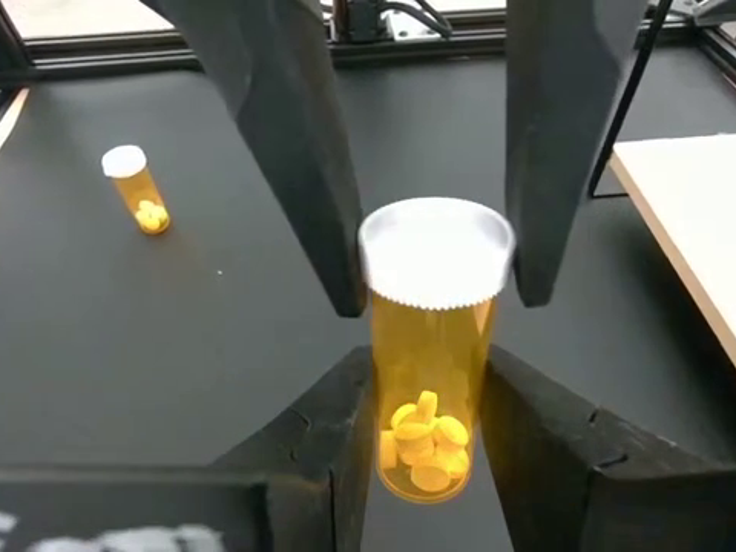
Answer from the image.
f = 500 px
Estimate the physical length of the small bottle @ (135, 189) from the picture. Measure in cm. Roughly 6.5 centimeters.
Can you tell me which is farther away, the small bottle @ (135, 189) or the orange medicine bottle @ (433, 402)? The small bottle.
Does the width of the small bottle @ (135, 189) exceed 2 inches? No.
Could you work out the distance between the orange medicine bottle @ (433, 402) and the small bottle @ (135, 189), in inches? Roughly 12.2 inches.
